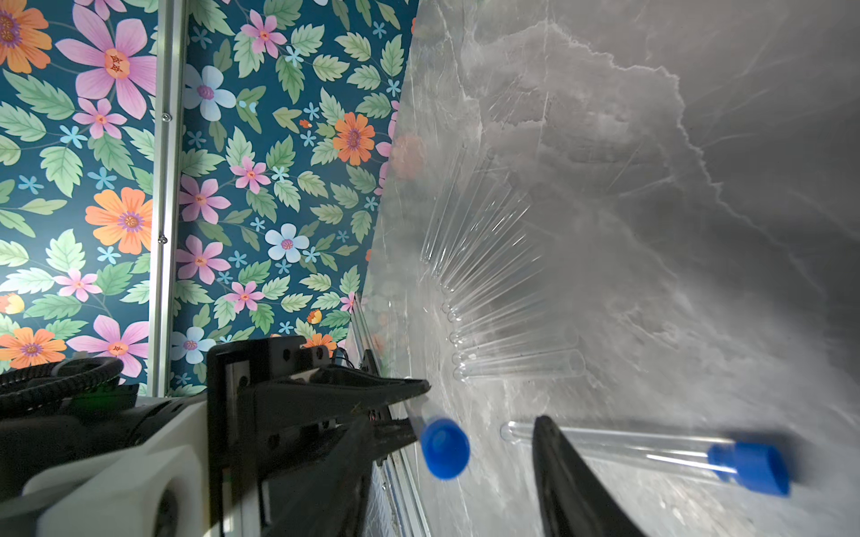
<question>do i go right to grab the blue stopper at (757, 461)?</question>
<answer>Yes.</answer>
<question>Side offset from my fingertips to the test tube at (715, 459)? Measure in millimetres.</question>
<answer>109 millimetres to the right.</answer>
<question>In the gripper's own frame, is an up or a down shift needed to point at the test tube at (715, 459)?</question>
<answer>Down.</answer>
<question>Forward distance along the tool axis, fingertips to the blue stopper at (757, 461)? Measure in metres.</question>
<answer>Approx. 0.005 metres.</answer>
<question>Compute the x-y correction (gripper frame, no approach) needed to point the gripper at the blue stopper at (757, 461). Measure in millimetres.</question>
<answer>112 millimetres to the right, then 21 millimetres down.</answer>
